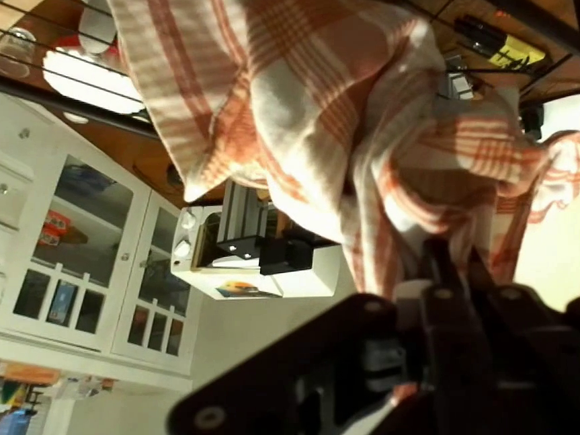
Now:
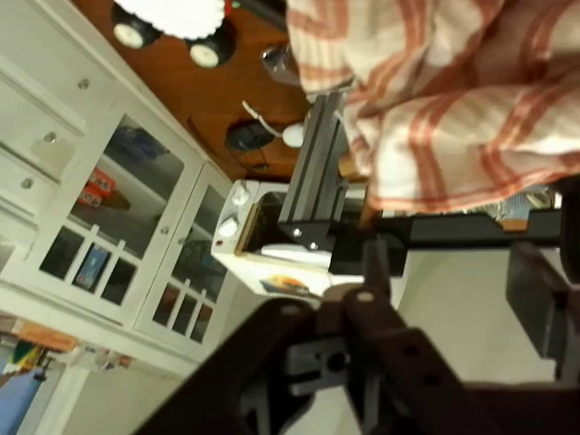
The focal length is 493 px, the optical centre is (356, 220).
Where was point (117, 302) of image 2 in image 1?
[92, 330]
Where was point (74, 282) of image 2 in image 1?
[48, 318]
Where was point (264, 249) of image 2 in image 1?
[214, 263]
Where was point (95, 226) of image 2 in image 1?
[58, 264]
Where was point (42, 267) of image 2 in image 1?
[16, 310]
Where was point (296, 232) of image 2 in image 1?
[232, 248]
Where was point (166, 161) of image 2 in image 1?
[114, 190]
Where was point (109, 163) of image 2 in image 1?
[61, 202]
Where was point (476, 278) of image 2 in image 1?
hidden
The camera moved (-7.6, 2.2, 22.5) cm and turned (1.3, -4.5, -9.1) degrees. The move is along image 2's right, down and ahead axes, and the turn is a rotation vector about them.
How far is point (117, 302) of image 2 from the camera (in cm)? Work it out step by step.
Same point in image 1: (92, 330)
Lens distortion: small
Corrected for the turn = (92, 330) rotated by (-1.3, 4.5, 9.1) degrees = (125, 298)
Shift in x = 125 - 117 = 8 px, too small to triangulate
Depth by eye ≈ 201.3 cm
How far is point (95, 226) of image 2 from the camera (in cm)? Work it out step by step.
Same point in image 1: (58, 264)
Lens distortion: small
Corrected for the turn = (58, 264) rotated by (-1.3, 4.5, 9.1) degrees = (104, 230)
Shift in x = 104 - 95 = 9 px, too small to triangulate
Depth by eye ≈ 192.5 cm
